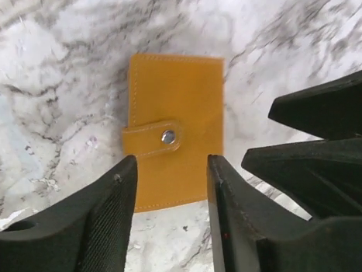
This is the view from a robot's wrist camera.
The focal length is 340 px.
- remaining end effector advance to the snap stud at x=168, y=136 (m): 0.05
